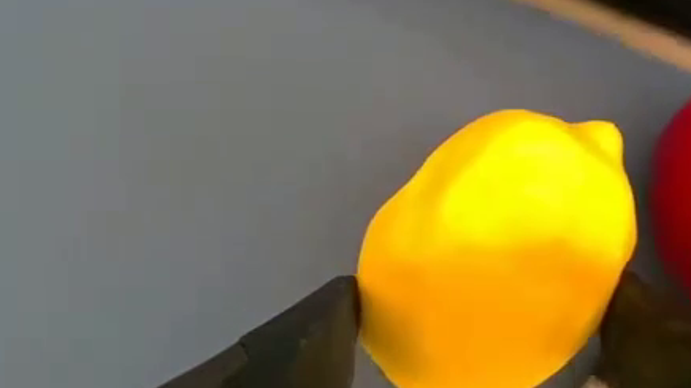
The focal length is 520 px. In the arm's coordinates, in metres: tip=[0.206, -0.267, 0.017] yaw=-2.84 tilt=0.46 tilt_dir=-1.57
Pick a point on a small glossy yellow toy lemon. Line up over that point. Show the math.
Small glossy yellow toy lemon: pixel (495, 255)
Spot straight below the gripper: (471, 303)
Error right in the image ≈ 0.000 m
Error up in the image ≈ 0.010 m
Image right, in the arm's axes = (cos(yaw), sin(yaw)) = (cos(-2.84), sin(-2.84)) = (-0.955, -0.297)
Image up, in the arm's axes = (-sin(yaw), cos(yaw)) = (0.297, -0.955)
Move = error right × image right + error up × image up = 0.000 × (-0.955, -0.297) + 0.010 × (0.297, -0.955) = (0.003, -0.010) m
Goal = tip + move = (0.206, -0.267) + (0.003, -0.010) = (0.209, -0.277) m
Distance to move = √(0.003² + (-0.010)²) = 0.010 m
Already lined up (within 0.02 m)? 0.010 < 0.02, so yes
